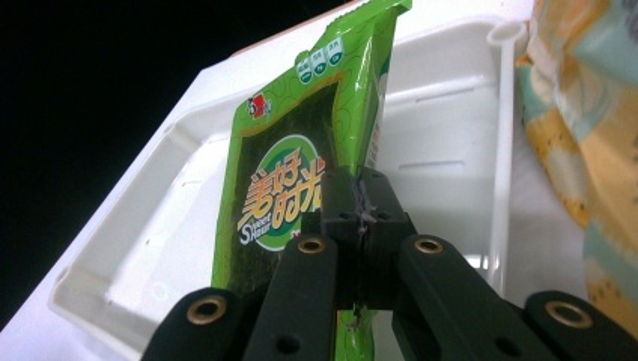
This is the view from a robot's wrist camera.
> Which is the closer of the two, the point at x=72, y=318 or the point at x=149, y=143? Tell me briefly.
Pretty sure it's the point at x=72, y=318.
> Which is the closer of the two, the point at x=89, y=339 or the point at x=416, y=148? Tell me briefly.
Pretty sure it's the point at x=416, y=148.
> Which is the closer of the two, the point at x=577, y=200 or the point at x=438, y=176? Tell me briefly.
Pretty sure it's the point at x=577, y=200.
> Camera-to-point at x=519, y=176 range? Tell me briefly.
About 14.9 centimetres from the camera.
